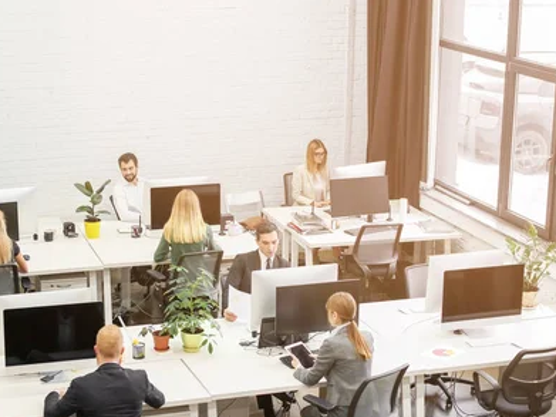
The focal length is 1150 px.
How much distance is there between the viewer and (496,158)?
1027 cm

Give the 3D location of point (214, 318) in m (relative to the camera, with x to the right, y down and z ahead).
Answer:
(-0.46, 0.79, 8.27)

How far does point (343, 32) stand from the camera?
37.4ft

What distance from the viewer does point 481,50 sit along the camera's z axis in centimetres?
1015

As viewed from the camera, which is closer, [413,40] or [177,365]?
[177,365]

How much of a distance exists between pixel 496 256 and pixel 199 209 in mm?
2252

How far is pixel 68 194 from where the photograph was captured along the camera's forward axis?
10.9 m

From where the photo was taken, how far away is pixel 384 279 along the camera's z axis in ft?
32.9

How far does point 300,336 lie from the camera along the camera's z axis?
7.42 m

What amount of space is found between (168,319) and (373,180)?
2.90 meters

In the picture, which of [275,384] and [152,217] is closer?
[275,384]

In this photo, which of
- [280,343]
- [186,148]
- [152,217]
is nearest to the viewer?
[280,343]

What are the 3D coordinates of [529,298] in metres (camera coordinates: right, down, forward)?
(1.78, 0.63, 8.17)

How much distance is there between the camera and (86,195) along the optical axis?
10.4 meters

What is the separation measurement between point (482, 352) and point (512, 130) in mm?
2864

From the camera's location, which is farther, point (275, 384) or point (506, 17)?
point (506, 17)

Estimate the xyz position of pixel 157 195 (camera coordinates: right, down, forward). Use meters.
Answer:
(-0.99, -0.11, 9.38)

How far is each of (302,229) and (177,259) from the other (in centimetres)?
174

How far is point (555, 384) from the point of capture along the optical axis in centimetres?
713

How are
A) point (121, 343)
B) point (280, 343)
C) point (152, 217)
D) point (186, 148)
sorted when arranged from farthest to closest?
1. point (186, 148)
2. point (152, 217)
3. point (280, 343)
4. point (121, 343)

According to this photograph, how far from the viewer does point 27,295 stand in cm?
683

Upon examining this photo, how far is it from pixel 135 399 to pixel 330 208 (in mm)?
4230

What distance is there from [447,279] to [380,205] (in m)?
2.63
